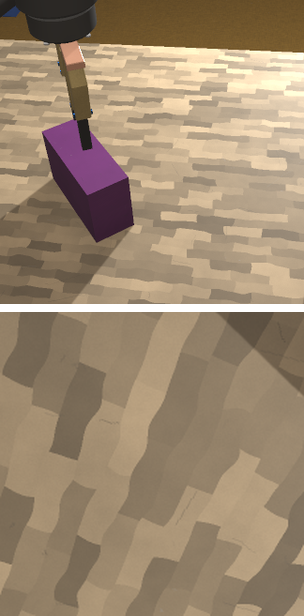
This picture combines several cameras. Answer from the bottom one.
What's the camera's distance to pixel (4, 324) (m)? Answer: Roughly 0.286 m
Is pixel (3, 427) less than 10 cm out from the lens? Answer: No
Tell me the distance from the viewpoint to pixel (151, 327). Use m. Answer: Roughly 0.280 m
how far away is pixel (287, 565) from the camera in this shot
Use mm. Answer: Roughly 333 mm
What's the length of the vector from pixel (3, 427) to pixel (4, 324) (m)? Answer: Roughly 0.049 m
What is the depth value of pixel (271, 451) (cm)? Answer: Roughly 30.3 cm
